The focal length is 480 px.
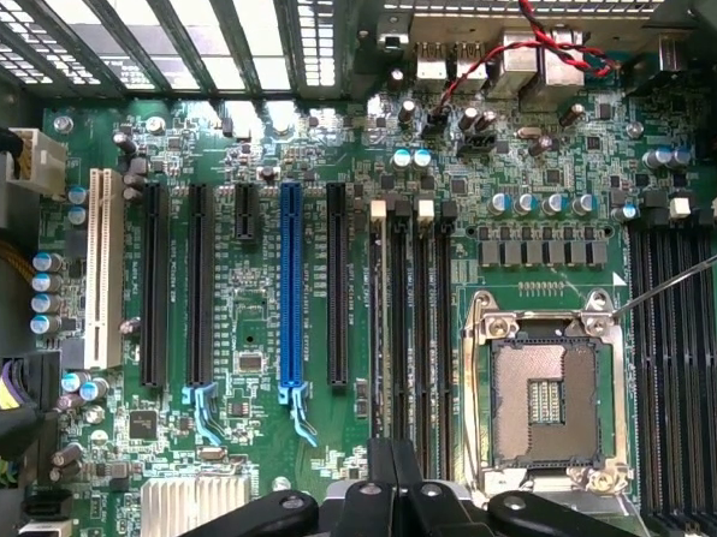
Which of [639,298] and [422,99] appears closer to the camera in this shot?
[639,298]

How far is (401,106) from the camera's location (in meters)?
0.226

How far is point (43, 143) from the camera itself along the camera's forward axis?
0.197 m

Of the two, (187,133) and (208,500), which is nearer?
(208,500)

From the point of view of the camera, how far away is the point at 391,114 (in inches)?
8.96

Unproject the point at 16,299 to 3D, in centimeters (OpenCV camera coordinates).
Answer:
(-15.0, 1.4, 20.4)

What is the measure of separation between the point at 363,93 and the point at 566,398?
17.2 cm

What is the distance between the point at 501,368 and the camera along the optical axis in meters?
0.218

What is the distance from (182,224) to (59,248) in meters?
0.056

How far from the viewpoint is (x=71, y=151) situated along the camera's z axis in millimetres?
217

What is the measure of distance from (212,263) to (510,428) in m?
0.156

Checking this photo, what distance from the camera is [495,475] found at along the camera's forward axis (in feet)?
0.695

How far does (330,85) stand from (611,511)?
22.5 centimetres

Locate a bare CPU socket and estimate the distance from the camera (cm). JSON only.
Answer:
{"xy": [546, 398], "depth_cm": 21.8}

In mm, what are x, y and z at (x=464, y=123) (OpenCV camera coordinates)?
(50, -68, 223)

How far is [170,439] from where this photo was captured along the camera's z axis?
0.687 ft

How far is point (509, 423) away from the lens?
0.708 ft
